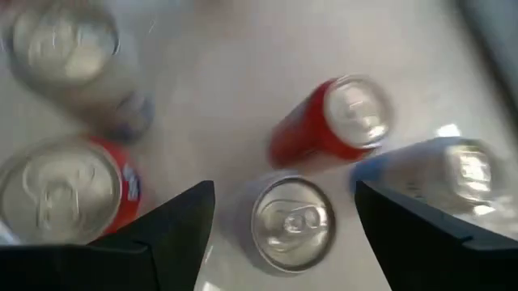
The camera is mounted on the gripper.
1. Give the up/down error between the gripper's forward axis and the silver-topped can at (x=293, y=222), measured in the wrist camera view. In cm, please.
4.4 down
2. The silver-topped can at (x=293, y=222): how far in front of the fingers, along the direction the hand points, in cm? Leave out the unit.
3.7
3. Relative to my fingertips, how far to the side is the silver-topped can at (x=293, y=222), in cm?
0.7 to the right
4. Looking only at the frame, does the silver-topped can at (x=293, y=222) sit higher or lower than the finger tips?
lower
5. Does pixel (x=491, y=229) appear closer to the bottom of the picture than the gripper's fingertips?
yes
